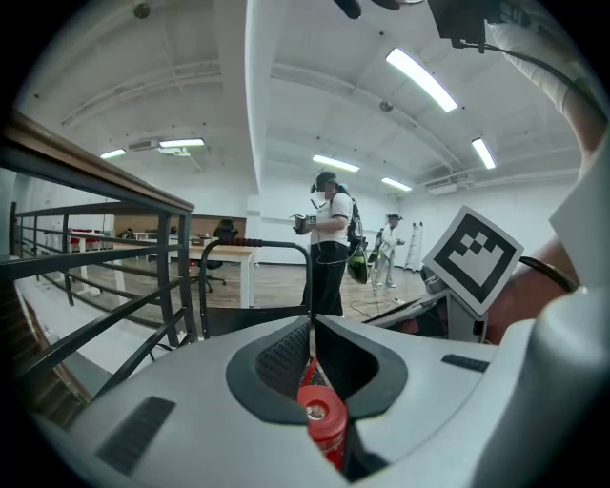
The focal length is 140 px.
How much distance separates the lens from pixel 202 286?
50.7 cm

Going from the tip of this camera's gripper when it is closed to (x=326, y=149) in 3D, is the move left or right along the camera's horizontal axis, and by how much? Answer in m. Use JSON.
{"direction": "right", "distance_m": 0.420}

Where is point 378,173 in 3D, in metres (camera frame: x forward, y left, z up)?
(4.187, -2.243, 2.283)

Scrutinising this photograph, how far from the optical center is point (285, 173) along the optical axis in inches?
169.21

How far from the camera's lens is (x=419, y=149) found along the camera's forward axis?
2.778 meters

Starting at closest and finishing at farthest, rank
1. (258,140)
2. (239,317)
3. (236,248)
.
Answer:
(239,317)
(236,248)
(258,140)

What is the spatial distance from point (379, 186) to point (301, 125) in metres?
3.663

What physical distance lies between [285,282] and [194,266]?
7.178ft

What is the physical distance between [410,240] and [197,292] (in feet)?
21.611

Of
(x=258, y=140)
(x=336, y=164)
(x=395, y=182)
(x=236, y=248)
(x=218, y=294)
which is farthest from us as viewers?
(x=395, y=182)

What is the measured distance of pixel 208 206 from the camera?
3744 mm

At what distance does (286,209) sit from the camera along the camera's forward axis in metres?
4.405

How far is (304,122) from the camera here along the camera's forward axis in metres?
2.641

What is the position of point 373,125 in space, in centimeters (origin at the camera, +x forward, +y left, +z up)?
(246.1, -136.6, 257.4)

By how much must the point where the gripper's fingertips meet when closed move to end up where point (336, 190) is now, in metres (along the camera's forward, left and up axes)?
(1.176, -0.242, 0.554)

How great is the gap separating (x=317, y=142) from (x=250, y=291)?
3728 millimetres

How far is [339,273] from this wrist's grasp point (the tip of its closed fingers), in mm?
1159

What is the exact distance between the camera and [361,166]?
394.1 cm

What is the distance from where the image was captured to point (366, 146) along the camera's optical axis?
126.54 inches

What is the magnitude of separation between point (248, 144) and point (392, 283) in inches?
147.94

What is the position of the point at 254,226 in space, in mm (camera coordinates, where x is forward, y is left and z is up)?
(4065, 1621, 509)

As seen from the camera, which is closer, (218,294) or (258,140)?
(218,294)

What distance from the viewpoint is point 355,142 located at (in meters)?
3.148

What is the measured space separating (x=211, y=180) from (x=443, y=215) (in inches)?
300.25

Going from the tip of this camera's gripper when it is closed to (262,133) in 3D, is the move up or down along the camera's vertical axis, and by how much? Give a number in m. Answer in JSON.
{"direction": "up", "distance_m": 2.236}

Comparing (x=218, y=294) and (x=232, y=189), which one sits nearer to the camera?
(x=218, y=294)

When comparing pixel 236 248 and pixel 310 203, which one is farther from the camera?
pixel 310 203
